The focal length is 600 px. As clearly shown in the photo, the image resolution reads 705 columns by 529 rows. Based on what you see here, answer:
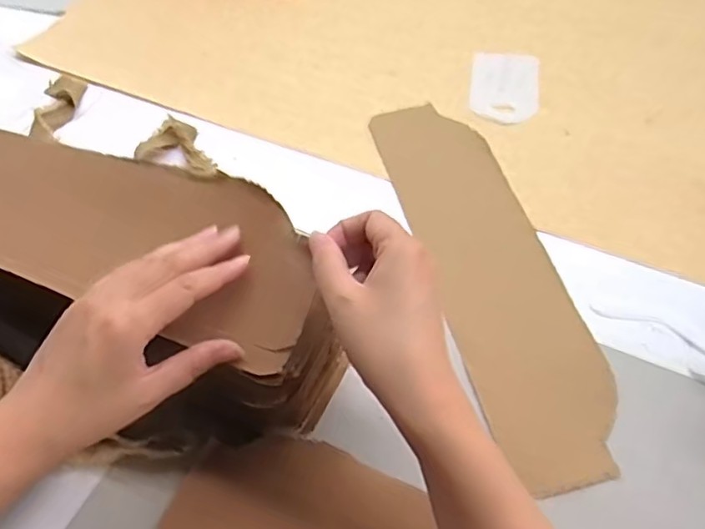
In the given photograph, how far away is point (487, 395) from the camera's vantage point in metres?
0.466

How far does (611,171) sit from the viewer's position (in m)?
0.566

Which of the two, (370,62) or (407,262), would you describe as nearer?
(407,262)

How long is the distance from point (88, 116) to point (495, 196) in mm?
472

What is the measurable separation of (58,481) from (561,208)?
0.475 metres

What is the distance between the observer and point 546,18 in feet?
2.425

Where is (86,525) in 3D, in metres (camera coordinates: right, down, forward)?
(-0.189, 0.186, 0.426)

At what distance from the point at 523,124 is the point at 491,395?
298mm

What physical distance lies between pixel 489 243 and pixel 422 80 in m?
0.240

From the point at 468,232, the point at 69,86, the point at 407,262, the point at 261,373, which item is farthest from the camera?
the point at 69,86

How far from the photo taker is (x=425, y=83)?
2.213ft

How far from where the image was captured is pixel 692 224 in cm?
53.0

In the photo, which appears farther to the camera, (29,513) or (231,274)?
(29,513)

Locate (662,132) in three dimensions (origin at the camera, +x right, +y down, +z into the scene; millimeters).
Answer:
(303, -129, 583)

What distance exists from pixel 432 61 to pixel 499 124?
0.131 metres

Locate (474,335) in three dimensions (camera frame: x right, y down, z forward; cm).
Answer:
(10.1, 5.9, 49.4)

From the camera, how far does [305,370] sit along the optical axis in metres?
0.392

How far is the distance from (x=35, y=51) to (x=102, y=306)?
57.0 centimetres

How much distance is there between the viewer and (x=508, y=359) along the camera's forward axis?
1.570 feet

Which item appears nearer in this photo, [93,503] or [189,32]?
[93,503]

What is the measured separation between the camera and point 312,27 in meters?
0.748

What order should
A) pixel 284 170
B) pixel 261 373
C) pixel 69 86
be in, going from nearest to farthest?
pixel 261 373, pixel 284 170, pixel 69 86

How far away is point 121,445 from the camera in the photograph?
0.440m
